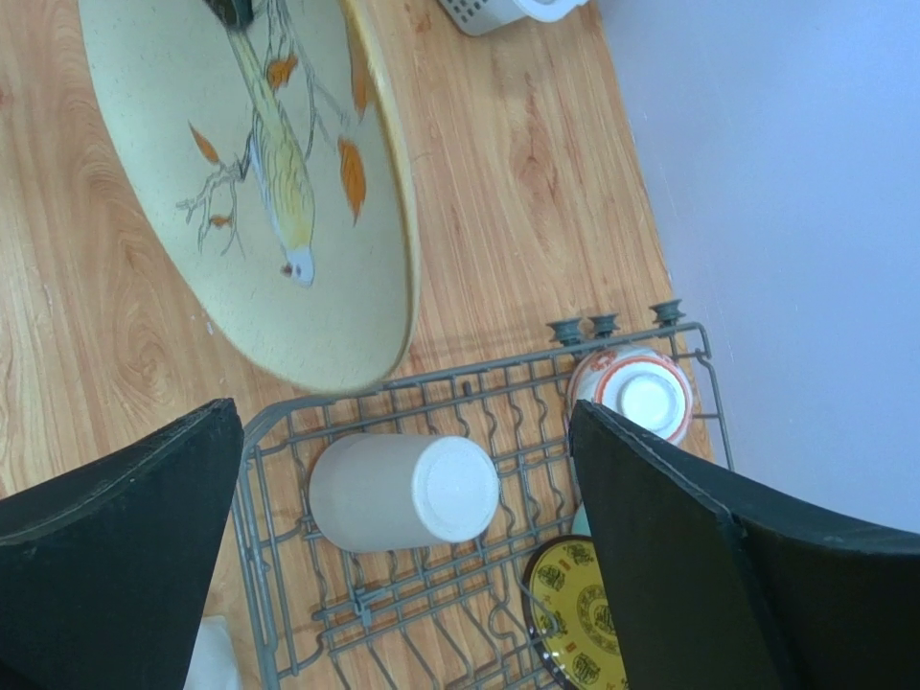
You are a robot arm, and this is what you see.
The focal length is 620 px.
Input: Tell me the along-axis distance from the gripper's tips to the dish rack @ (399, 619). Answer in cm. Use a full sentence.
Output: Along the gripper's pointing direction, the dish rack @ (399, 619) lies ahead of the fingertips by 5.5 cm.
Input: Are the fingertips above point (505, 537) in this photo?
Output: Yes.
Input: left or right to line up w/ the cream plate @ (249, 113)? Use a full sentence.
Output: To grasp the cream plate @ (249, 113), the jaws have to slide left.
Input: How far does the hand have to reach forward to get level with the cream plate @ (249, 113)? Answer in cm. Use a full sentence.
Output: In the pointing direction, the distance still to close between the jaws and the cream plate @ (249, 113) is 12.5 cm.
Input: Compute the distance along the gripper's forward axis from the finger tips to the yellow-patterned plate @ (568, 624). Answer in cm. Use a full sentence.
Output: The forward distance from the fingertips along the approach axis to the yellow-patterned plate @ (568, 624) is 6.4 cm.
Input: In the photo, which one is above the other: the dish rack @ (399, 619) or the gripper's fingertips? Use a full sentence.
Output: In the photo, the gripper's fingertips are above the dish rack @ (399, 619).
